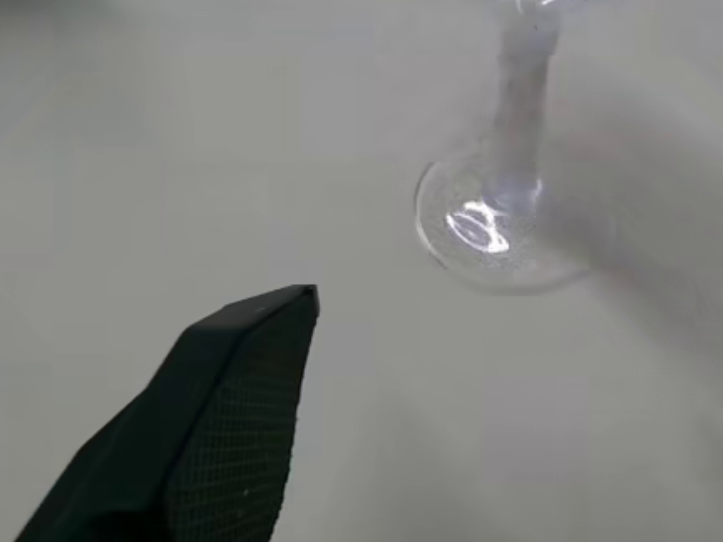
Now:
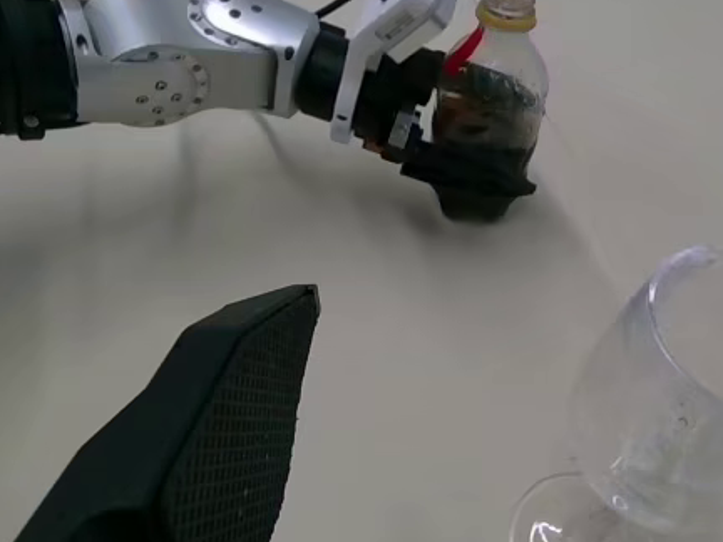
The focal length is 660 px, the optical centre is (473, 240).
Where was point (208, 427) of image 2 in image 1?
on the gripper
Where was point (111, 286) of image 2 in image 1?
out of view
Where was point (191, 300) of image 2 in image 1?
out of view
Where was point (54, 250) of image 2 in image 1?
out of view
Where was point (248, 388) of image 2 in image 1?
on the gripper
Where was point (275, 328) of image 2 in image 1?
on the gripper
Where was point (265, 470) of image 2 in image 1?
on the gripper
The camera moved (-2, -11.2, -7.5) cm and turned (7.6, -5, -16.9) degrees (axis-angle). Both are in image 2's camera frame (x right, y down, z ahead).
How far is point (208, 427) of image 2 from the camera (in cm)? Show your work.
Match in image 1: it moves with the camera, so can't triangulate
Depth ≈ 6.4 cm
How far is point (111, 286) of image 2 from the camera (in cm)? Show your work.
Match in image 1: out of view, so can't triangulate
Depth ≈ 36.3 cm
